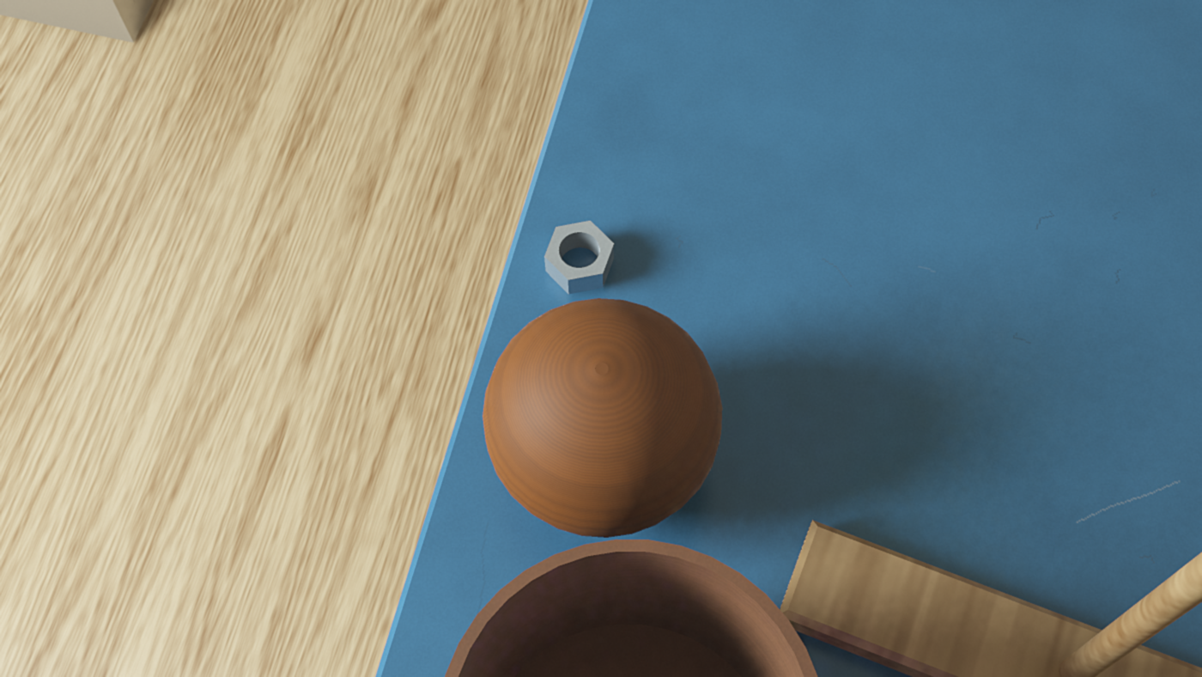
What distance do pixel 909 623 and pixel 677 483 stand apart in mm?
79

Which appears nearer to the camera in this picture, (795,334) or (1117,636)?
(1117,636)

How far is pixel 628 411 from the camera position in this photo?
0.37 m

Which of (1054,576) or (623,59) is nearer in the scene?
(1054,576)

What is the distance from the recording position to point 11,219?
1.40 m

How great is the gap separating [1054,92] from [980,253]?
2.73 inches

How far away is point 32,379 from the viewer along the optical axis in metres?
1.33

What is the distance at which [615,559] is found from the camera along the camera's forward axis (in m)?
0.35

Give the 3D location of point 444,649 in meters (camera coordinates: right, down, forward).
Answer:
(-0.045, 0.088, 0.411)

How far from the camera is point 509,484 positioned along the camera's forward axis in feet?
1.28

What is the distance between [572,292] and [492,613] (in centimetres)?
14.3

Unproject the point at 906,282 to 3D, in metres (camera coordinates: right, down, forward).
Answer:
(0.097, -0.018, 0.459)

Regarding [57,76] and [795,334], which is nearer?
[795,334]

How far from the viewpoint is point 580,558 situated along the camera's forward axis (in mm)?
344

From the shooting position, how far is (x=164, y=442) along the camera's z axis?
130.4cm

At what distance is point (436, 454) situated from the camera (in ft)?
4.25

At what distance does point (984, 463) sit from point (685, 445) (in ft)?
0.35

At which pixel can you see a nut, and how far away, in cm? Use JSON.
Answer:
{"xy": [574, 240], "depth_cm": 46.0}
